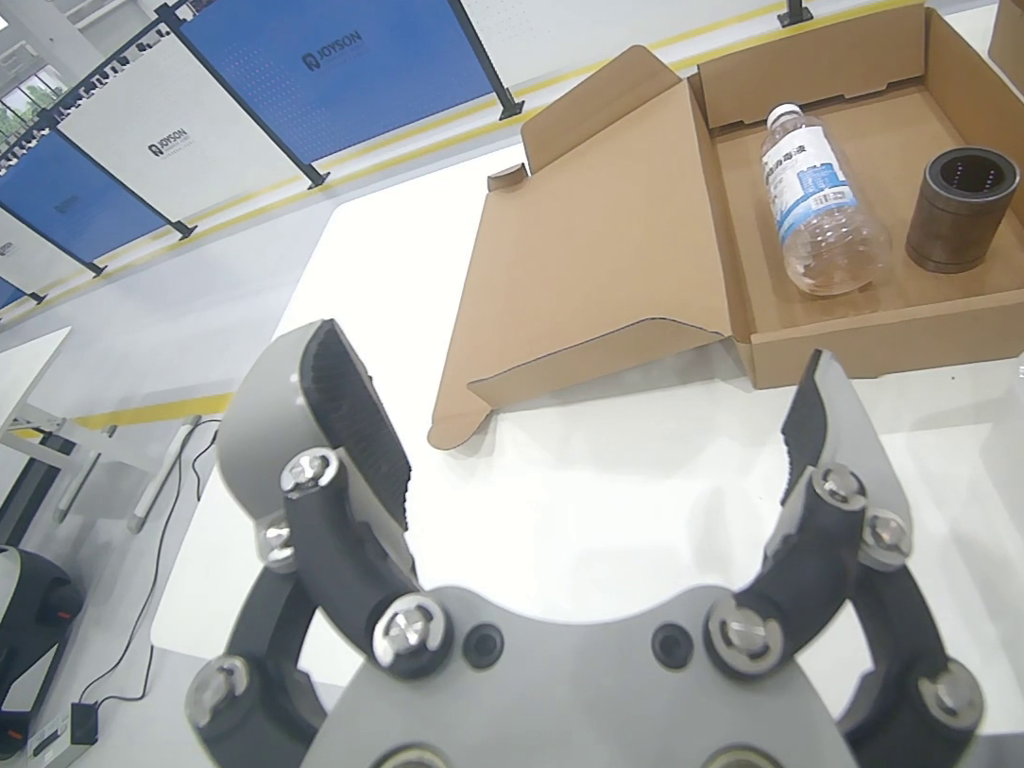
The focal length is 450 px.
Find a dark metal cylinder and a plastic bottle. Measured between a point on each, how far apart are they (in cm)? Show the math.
Dark metal cylinder: pixel (953, 225), depth: about 27.5 cm
Plastic bottle: pixel (832, 243), depth: about 29.2 cm
Difference in the image plane: about 7.2 cm
Depth difference = 29.2 - 27.5 = 1.7 cm
Total distance = sqrt(difference in the image plane^2 + depth difference^2) = sqrt(7.2^2 + 1.7^2) = 7.4 cm
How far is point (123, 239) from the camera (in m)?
3.822
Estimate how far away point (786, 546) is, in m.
0.075
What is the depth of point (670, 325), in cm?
26.8
